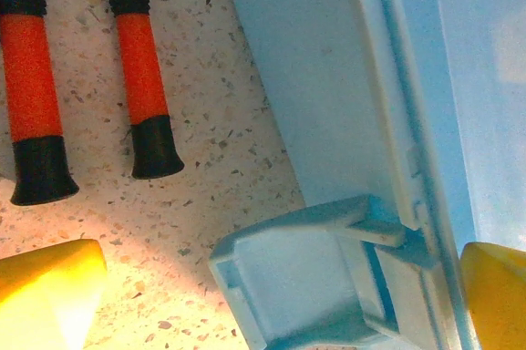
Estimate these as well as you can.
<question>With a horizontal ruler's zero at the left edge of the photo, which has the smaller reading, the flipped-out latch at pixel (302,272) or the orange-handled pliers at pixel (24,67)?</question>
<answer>the orange-handled pliers</answer>
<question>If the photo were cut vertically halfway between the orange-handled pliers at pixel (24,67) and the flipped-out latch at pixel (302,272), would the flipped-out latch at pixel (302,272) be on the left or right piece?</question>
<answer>right</answer>
